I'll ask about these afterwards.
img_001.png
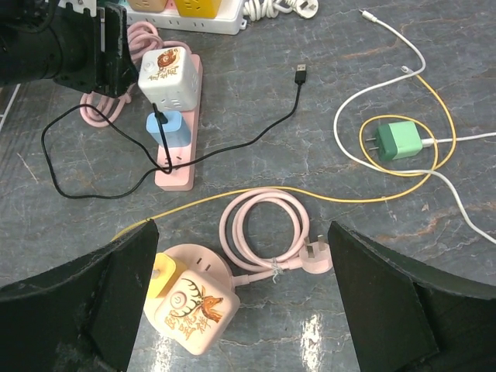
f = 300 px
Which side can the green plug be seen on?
right

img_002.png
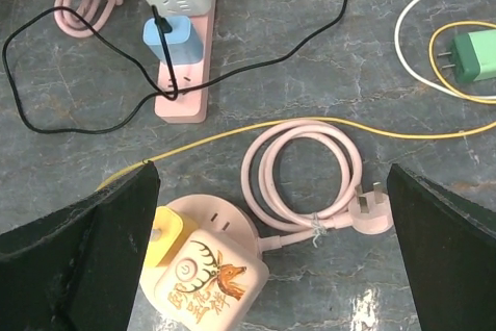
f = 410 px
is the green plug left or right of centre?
right

